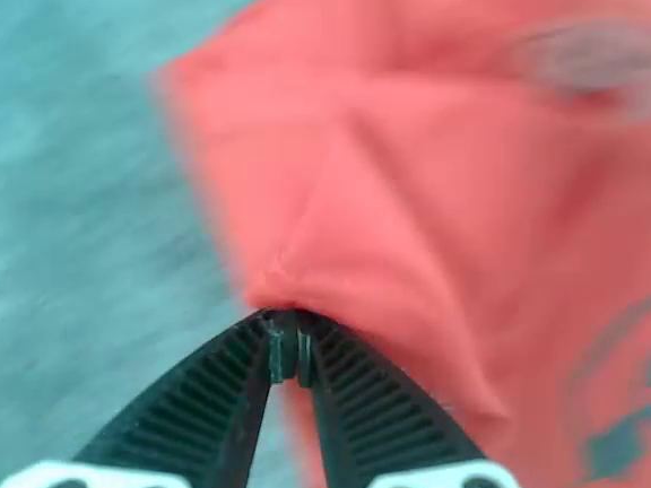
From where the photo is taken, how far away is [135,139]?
0.13 meters

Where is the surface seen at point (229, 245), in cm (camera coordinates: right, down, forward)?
(-2.6, 0.0, 13.6)

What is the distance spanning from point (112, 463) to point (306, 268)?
0.07 m

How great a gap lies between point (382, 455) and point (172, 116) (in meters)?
0.09

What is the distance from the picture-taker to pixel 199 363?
10.5cm

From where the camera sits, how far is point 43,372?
0.15 meters

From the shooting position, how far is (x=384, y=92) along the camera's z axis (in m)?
0.12

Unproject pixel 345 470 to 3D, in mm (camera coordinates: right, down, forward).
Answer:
(3, 36, 82)

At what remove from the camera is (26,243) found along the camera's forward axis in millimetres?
137

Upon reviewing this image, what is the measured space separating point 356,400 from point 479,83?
7.9 centimetres

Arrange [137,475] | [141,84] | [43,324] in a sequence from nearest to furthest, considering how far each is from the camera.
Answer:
1. [137,475]
2. [141,84]
3. [43,324]

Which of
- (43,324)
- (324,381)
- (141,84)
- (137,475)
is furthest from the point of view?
(43,324)

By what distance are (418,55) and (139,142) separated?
7.2 centimetres

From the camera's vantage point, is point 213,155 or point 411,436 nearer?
point 411,436

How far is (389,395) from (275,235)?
0.05 metres

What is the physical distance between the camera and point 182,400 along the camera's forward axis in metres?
0.09

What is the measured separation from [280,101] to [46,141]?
6.0cm

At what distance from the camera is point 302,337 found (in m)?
0.12

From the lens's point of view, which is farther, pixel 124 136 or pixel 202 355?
pixel 124 136

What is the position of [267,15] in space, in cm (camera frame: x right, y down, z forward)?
(-1.3, -5.3, 11.7)

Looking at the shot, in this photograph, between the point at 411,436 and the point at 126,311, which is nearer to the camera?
the point at 411,436

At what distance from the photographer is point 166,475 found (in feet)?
0.26

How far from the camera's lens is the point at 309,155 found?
0.13 metres
